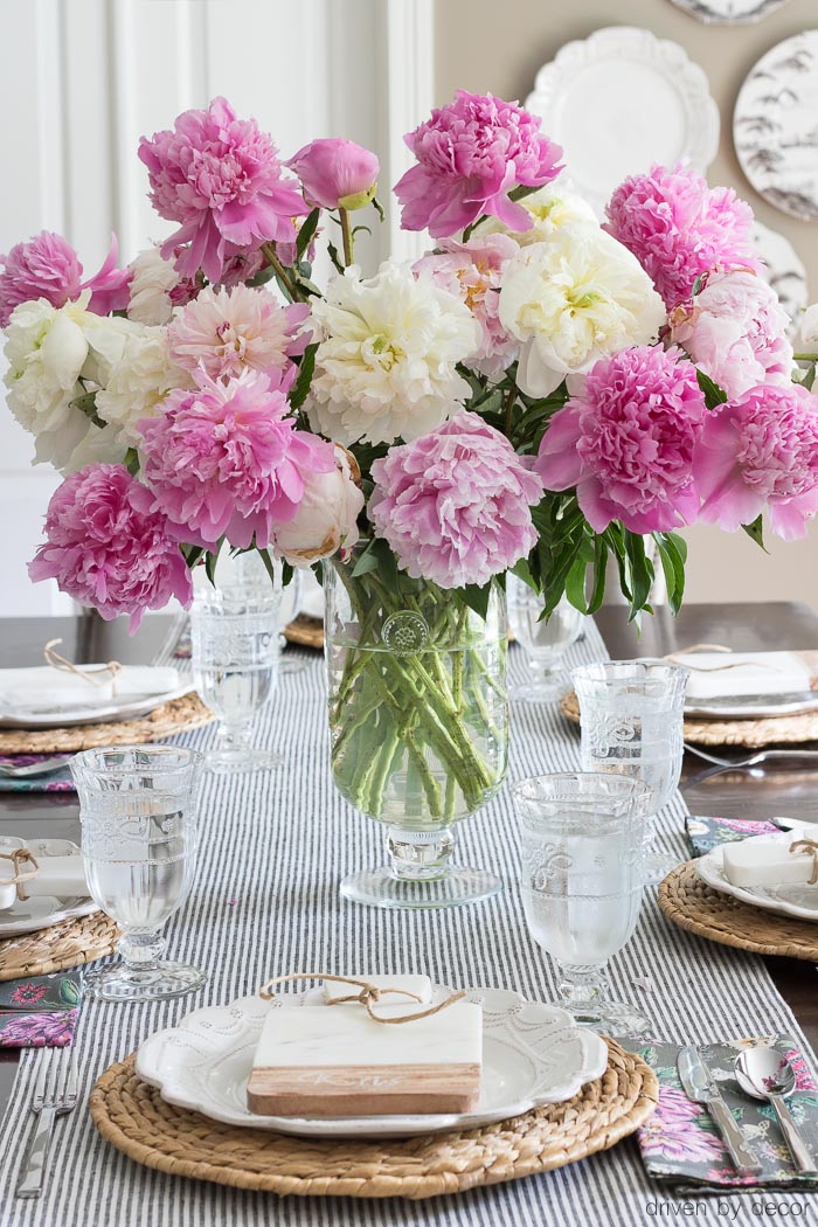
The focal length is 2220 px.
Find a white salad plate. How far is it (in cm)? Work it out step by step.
Position in the image: (508, 1066)
Edges: (137, 1070), (608, 1059)
Size in the image = √((608 − 137)² + (1070 − 1059)²) = 471 px
Physical size ≈ 28.3 cm
Depth = focal length × physical size / size in the image = 2220 × 28.3 / 471 = 133.4 cm
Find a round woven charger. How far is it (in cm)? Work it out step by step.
Position in the image: (371, 1158)
Edges: (116, 1144), (650, 1114)
Size in the image = √((650 − 116)² + (1144 − 1114)²) = 535 px
Physical size ≈ 30.3 cm
Depth = focal length × physical size / size in the image = 2220 × 30.3 / 535 = 125.7 cm
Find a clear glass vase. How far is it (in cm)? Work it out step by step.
Position in the image: (415, 727)
Edges: (400, 574), (431, 906)
Size in the image = √((431 − 400)² + (906 − 574)²) = 333 px
Physical size ≈ 25.1 cm
Depth = focal length × physical size / size in the image = 2220 × 25.1 / 333 = 167.3 cm
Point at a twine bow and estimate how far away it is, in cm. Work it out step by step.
Position in the image: (362, 997)
Edges: (267, 982), (461, 999)
Size in the image = √((461 − 267)² + (999 − 982)²) = 195 px
Physical size ≈ 12.0 cm
Depth = focal length × physical size / size in the image = 2220 × 12.0 / 195 = 136.6 cm
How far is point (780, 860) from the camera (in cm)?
163.1
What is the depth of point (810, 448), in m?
1.419
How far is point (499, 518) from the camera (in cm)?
144.0
